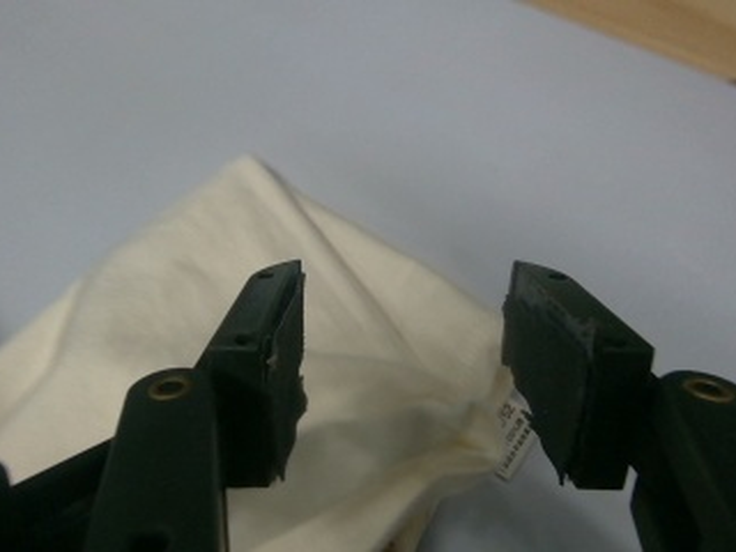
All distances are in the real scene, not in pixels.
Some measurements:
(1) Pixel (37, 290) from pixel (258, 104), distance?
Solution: about 0.113 m
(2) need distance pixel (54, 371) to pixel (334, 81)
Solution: about 0.155 m
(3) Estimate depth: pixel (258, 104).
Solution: about 0.213 m
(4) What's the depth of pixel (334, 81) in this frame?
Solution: about 0.215 m
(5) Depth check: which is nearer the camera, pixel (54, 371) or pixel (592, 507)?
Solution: pixel (592, 507)
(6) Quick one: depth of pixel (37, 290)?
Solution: about 0.177 m
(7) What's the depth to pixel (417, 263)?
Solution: about 0.167 m
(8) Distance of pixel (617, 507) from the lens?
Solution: about 0.128 m
